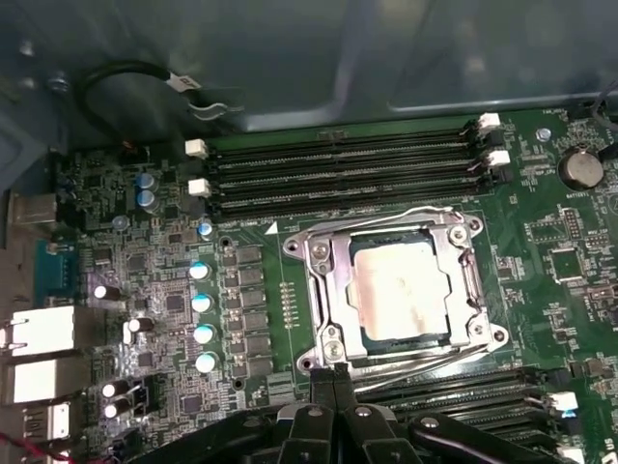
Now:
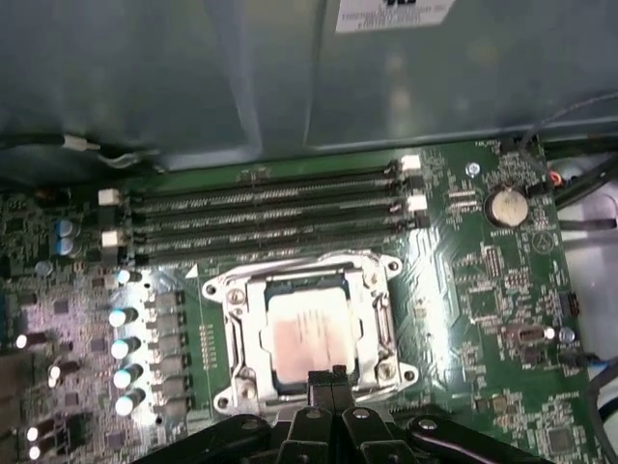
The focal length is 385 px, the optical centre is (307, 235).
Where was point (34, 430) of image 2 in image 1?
[110, 387]
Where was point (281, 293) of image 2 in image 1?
[366, 247]
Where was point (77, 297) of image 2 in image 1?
[153, 253]
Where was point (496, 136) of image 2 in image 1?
[564, 104]
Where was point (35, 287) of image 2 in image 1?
[110, 242]
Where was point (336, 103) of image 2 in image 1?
[436, 44]
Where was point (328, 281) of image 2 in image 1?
[412, 238]
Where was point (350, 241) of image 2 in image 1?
[428, 200]
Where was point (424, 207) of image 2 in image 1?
[507, 161]
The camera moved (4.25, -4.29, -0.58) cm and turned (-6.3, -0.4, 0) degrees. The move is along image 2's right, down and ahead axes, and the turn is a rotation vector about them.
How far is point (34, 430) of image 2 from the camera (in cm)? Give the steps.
Match in image 1: (110, 387)
Lens distortion: small
With the camera's turn undone = (110, 387) rotated by (6.3, 0.4, 0) degrees = (120, 339)
Parallax in y = 339 - 430 = -91 px
Pixels from centre = 339 - 235 = 104 px
Depth = (focal length * move down - pixels from centre * move ahead) / parallax = (385 * (-4.29) - 104 * (-0.58)) / (-91) = (-1651.65 - (-60.32)) / (-91) = -1591.33 / (-91) = 17.5 cm
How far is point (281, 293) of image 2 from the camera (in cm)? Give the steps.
Match in image 1: (366, 247)
Lens distortion: small
With the camera's turn undone = (366, 247) rotated by (6.3, 0.4, 0) degrees = (369, 205)
Parallax in x = 369 - 281 = 88 px
Pixels from centre = 369 - 307 = 62 px
Depth = (focal length * move right - pixels from centre * move ahead) / parallax = (385 * 4.25 - 62 * (-0.58)) / 88 = (1636.25 - (-35.96)) / 88 = 1672.21 / 88 = 19.0 cm
